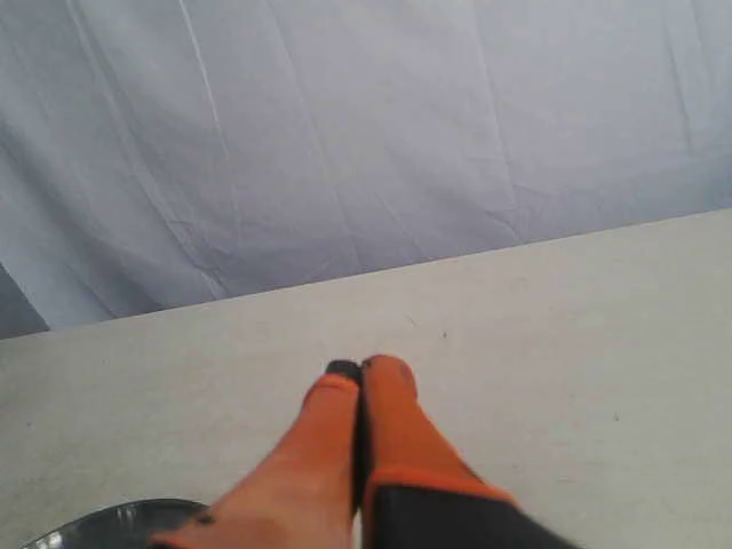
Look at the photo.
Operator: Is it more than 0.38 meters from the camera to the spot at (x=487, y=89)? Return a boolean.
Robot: true
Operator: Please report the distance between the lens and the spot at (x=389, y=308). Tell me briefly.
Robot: Approximately 0.627 meters.
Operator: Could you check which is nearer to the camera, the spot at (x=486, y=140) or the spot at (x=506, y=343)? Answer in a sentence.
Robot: It looks like the spot at (x=506, y=343) is nearer.
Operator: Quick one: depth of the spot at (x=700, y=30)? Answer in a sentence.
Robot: It's roughly 0.674 meters from the lens.
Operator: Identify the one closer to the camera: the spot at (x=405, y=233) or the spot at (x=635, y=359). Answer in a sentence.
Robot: The spot at (x=635, y=359) is closest.
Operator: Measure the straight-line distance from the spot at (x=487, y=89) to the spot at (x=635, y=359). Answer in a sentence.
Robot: That's roughly 0.423 meters.
